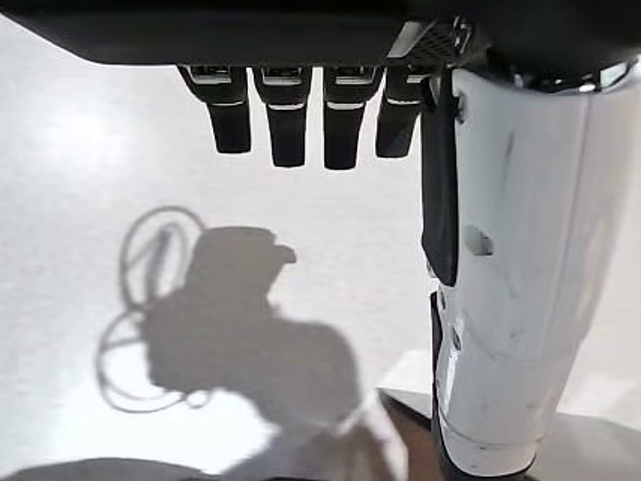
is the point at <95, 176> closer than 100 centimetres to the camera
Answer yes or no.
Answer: yes
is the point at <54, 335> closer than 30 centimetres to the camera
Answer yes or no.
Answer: no
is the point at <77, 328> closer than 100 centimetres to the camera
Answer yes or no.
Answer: yes
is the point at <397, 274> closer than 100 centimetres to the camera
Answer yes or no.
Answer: yes
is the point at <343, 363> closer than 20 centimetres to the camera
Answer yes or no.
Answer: no
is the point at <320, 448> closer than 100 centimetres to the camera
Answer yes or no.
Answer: yes
